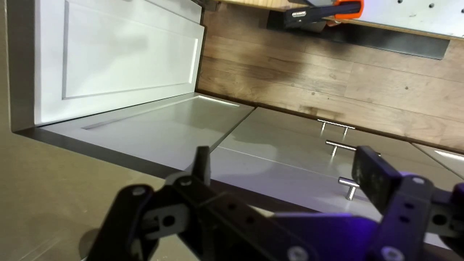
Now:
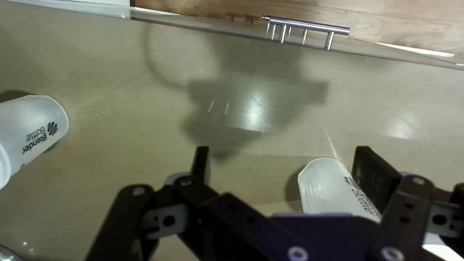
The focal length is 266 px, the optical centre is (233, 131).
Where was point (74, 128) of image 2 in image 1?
out of view
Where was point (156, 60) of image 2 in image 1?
hidden
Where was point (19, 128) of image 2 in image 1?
out of view
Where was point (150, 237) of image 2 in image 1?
on the gripper
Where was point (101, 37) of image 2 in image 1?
hidden
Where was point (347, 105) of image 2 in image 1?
out of view
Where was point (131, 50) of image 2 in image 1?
hidden
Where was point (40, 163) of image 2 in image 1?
out of view
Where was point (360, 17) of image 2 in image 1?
[418, 117]
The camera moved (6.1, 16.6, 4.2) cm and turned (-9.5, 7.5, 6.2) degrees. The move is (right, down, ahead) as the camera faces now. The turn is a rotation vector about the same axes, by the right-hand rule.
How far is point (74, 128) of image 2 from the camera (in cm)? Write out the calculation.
Match in image 1: out of view, so can't triangulate
Estimated depth ≈ 38.9 cm
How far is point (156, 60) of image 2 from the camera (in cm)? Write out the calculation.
Match in image 1: hidden, so can't triangulate
Estimated depth ≈ 34.0 cm
